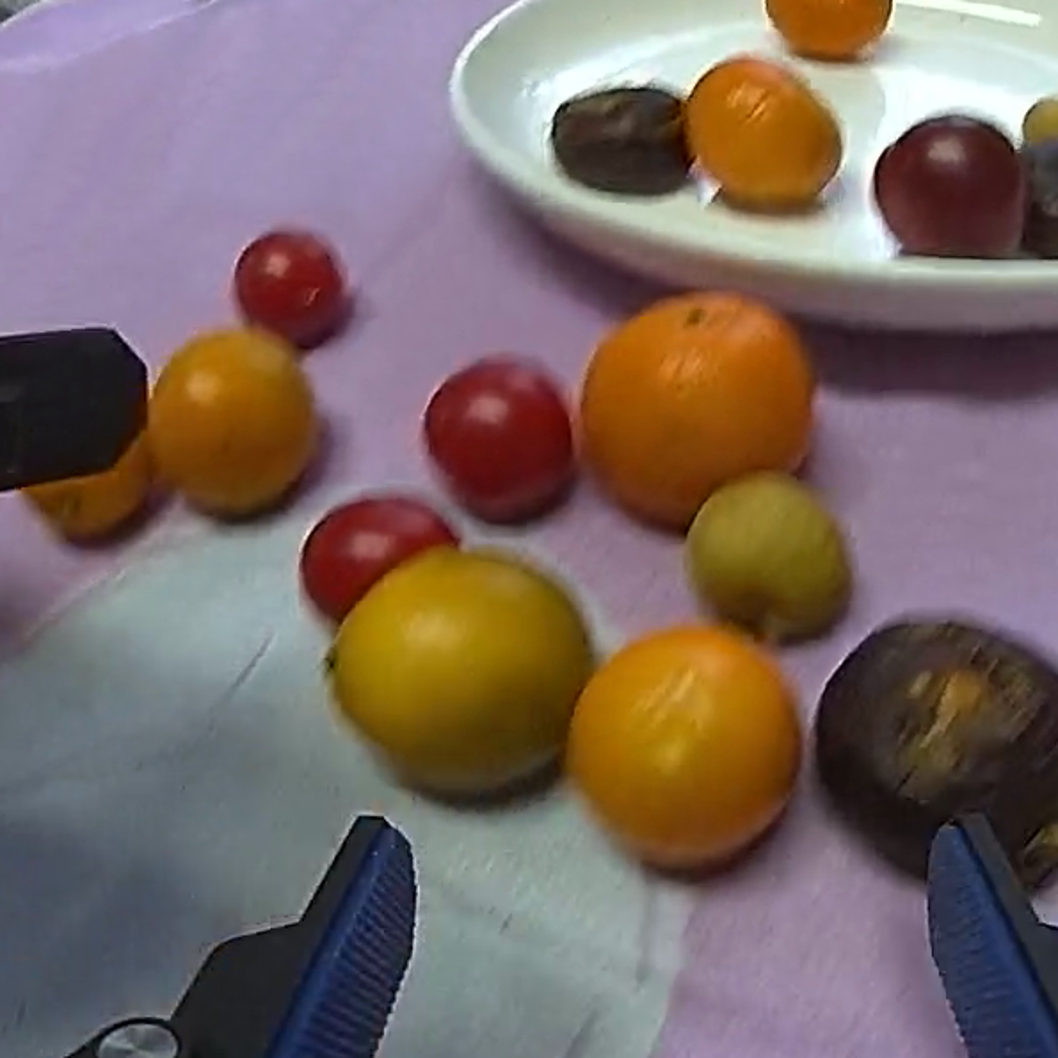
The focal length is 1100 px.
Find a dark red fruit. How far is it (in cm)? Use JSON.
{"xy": [358, 541], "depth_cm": 18.8}
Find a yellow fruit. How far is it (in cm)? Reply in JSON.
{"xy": [466, 662], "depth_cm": 15.8}
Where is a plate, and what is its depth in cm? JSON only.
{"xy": [989, 34], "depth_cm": 36.3}
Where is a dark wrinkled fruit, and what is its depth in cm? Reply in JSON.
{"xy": [939, 717], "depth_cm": 15.5}
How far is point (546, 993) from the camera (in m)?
0.15
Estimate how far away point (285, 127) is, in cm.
35.6
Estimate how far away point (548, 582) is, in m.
0.17
